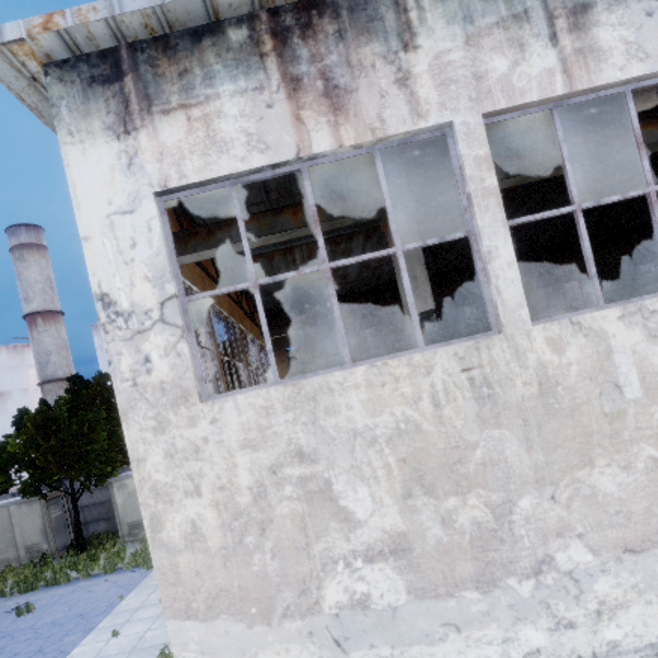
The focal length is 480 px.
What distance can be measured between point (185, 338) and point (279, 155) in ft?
8.17

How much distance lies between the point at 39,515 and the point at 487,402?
26.4 m

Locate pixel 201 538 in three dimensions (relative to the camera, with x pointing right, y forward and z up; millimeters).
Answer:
(-1548, 5491, -2534)

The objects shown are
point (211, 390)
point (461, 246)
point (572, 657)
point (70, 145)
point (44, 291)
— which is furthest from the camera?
point (44, 291)

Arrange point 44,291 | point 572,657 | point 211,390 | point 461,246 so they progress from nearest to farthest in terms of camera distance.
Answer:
point 572,657 → point 211,390 → point 461,246 → point 44,291

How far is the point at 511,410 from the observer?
574 cm

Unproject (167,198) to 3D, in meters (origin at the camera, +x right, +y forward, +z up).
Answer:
(-2.03, 6.25, 1.60)

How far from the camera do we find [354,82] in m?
6.30

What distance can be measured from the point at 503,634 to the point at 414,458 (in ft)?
7.65

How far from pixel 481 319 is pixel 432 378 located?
2963 centimetres

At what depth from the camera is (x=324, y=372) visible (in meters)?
5.94

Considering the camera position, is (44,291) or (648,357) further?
(44,291)

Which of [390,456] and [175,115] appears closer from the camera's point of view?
[390,456]

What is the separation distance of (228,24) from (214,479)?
219 inches

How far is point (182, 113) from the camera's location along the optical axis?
624 centimetres

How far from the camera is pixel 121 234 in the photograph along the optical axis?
6.02 m

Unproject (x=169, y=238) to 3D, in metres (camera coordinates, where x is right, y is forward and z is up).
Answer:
(-2.01, 6.17, 1.09)

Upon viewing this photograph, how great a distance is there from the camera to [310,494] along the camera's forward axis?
18.3 feet

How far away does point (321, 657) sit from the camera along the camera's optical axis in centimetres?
530

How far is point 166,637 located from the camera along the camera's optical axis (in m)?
11.4

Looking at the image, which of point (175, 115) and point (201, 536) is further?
point (175, 115)

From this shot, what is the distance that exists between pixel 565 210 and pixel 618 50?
1.95 m

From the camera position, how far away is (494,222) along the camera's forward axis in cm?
606
